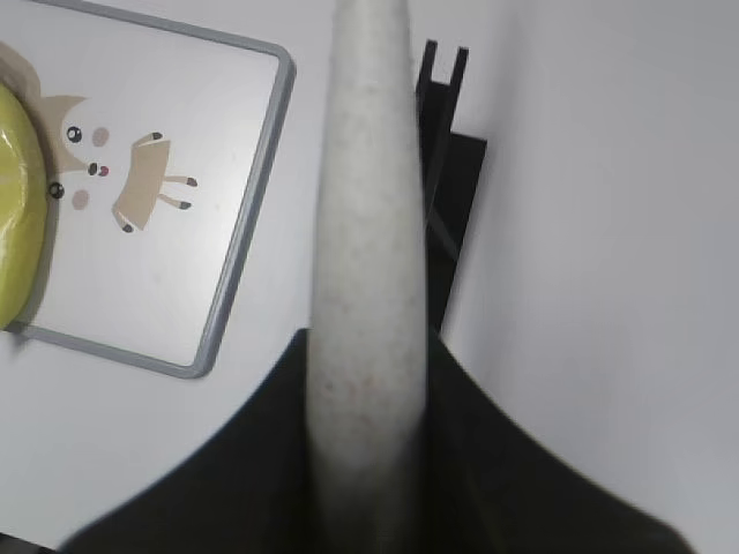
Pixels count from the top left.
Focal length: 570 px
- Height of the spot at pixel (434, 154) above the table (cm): 12.4
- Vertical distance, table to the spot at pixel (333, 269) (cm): 27.5
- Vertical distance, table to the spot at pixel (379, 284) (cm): 27.6
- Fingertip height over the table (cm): 23.9
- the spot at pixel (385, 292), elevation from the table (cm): 27.6
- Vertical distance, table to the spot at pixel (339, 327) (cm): 27.6
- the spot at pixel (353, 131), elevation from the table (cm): 27.4
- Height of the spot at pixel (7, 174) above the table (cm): 3.3
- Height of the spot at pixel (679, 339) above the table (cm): 0.0
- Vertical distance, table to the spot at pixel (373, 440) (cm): 27.6
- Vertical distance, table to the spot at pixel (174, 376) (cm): 0.0
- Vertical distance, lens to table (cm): 36.1
